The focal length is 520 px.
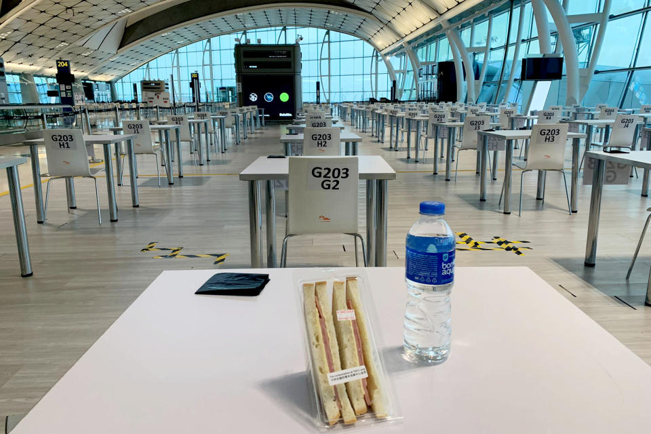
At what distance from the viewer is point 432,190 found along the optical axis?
6.69 metres

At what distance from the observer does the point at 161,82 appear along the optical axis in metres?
14.1

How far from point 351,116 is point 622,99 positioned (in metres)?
11.5

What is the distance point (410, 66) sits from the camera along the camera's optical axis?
110 ft

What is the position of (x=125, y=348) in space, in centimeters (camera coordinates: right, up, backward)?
(-39, -26, -102)

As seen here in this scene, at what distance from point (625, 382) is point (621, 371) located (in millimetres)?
33

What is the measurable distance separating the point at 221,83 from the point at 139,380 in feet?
136

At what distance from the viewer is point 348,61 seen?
3847 cm

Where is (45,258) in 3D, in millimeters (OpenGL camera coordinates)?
(-2191, -321, -4098)

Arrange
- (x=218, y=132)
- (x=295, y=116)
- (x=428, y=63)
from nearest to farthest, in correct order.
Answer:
(x=218, y=132), (x=295, y=116), (x=428, y=63)

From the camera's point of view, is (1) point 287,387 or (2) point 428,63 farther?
(2) point 428,63

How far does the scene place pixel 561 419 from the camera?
791mm

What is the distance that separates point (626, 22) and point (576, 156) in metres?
9.33

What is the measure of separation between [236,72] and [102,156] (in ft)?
41.6

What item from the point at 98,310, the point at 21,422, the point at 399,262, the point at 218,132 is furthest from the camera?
the point at 218,132

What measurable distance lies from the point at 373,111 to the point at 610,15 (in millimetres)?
6387

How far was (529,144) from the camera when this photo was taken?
5.12m

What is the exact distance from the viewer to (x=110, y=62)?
43469 mm

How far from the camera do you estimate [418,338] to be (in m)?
0.99

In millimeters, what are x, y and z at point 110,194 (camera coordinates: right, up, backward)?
(-2122, 224, -5156)

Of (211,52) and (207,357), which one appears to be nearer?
(207,357)

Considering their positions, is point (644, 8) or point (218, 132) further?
point (218, 132)

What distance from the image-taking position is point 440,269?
964 millimetres
